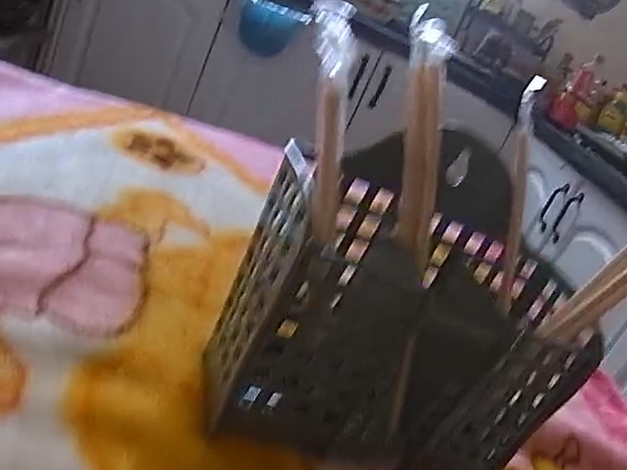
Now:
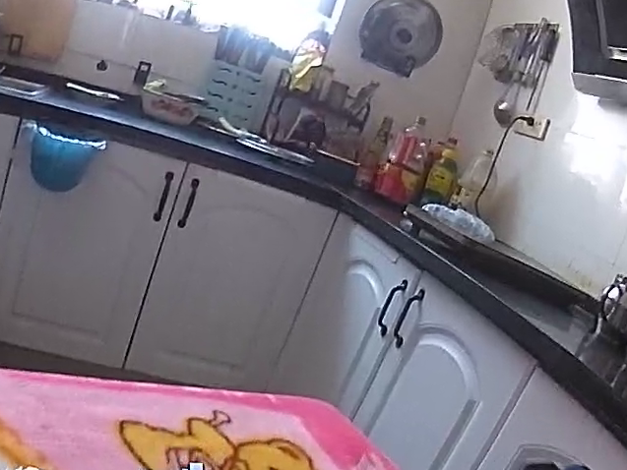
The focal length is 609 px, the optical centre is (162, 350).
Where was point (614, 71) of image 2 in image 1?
out of view
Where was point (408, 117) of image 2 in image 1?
[587, 54]
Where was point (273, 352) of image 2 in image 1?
hidden
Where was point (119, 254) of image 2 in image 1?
[311, 123]
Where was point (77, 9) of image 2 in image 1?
out of view
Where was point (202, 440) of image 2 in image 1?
hidden
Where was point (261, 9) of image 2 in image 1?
out of view
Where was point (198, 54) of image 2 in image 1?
out of view
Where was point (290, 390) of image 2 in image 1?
hidden
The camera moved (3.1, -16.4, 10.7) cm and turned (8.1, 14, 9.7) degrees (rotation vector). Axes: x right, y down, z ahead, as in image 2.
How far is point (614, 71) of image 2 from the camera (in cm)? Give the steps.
Match in image 1: out of view, so can't triangulate
Depth ≈ 107.5 cm
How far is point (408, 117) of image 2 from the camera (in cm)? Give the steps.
Match in image 1: (587, 54)
Lens distortion: too large to triangulate
Depth ≈ 186.7 cm
